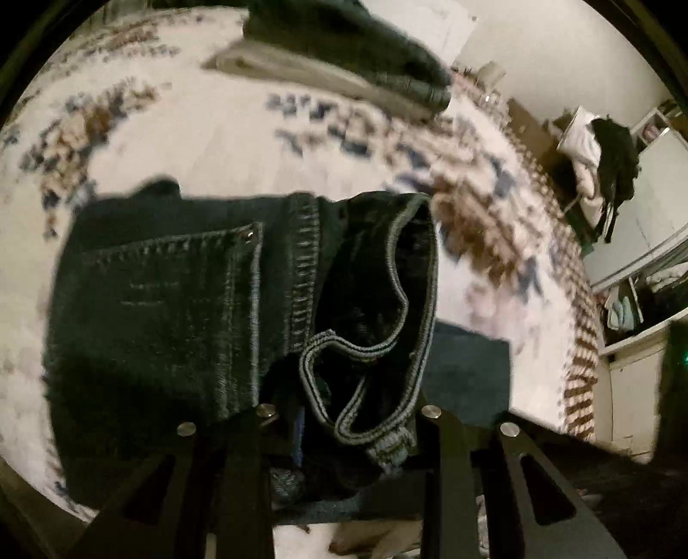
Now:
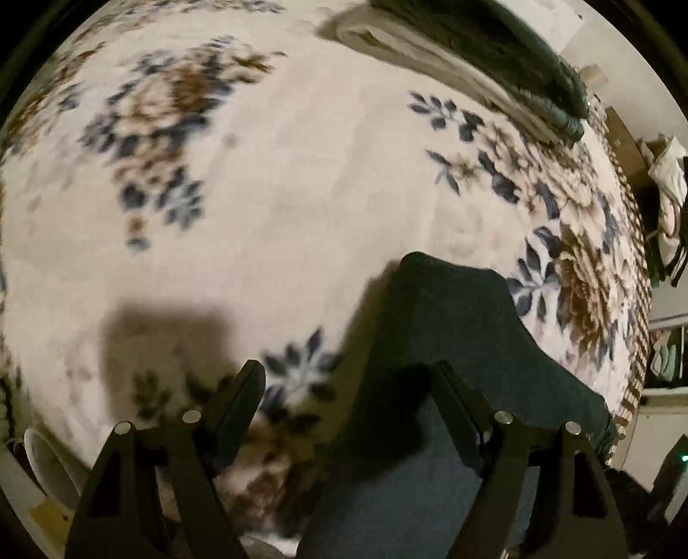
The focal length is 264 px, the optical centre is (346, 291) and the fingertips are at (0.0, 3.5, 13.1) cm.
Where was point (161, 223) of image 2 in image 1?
[68, 215]
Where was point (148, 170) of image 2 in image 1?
[62, 179]
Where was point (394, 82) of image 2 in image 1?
[257, 91]
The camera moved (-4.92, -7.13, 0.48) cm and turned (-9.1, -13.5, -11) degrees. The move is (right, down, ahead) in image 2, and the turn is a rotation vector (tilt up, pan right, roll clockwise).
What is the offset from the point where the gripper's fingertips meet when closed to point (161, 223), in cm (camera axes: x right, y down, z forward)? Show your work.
Match in image 1: (68, 215)
Lens distortion: too large to triangulate
Depth ~ 13.2 cm
Right of the camera ~ -11.6 cm
Down from the camera ~ -4.3 cm
From the fingertips = (right, down, depth) - fingertips = (-11.6, -4.3, 13.2) - (0.0, 3.5, 13.1) = (-11.6, -7.8, 0.1) cm
Between the fingers? no
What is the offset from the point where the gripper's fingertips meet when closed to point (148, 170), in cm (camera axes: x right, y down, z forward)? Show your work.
Match in image 1: (62, 179)
Lens distortion: too large to triangulate
Depth ~ 13.1 cm
Right of the camera ~ -13.9 cm
Down from the camera ~ -8.4 cm
From the fingertips = (right, down, depth) - fingertips = (-13.9, -8.4, 13.1) - (0.0, 3.5, 13.1) = (-13.9, -11.9, 0.0) cm
Between the fingers? no
